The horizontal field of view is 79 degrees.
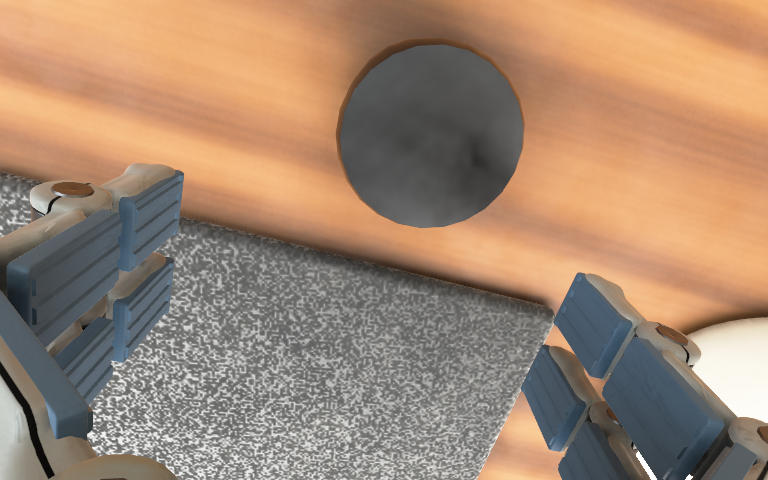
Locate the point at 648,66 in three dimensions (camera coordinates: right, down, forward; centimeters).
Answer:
(11.7, -7.7, 20.7)

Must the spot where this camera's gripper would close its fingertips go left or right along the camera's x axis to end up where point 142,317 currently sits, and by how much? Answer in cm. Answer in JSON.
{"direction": "left", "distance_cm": 6.1}

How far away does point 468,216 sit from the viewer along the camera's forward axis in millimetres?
180

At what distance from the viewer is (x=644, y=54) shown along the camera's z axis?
20.5 centimetres

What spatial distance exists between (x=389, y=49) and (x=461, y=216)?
6.6 centimetres

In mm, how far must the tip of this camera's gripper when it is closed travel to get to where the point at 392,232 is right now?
91

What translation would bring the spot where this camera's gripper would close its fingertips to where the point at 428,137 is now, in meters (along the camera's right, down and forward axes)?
(0.020, -0.053, 0.020)

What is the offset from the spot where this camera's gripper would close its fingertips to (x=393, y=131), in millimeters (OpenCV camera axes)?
(8, -55, 19)

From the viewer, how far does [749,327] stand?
0.818ft

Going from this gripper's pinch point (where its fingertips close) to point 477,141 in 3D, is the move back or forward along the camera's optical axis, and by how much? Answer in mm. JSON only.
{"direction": "forward", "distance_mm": 21}

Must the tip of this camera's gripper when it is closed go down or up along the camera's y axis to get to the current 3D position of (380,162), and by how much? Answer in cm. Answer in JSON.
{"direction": "up", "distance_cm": 4.4}

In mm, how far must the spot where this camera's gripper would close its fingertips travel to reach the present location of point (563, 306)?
61

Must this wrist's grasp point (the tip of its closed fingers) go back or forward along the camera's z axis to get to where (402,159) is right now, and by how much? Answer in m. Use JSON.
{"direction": "forward", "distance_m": 0.023}

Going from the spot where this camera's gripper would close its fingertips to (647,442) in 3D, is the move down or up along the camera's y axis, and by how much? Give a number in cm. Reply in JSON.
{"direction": "down", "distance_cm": 2.8}

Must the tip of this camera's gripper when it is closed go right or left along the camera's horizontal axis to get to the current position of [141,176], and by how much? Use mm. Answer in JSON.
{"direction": "left", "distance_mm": 57}

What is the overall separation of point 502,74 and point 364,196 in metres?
0.065

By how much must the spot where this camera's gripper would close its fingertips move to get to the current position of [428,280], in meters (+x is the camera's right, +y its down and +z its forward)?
(0.027, 0.005, 0.091)

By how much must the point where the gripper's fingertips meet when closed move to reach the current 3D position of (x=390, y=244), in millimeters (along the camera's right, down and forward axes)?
(8, -14, 91)

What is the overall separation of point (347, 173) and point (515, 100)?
0.212ft

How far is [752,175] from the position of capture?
0.745ft
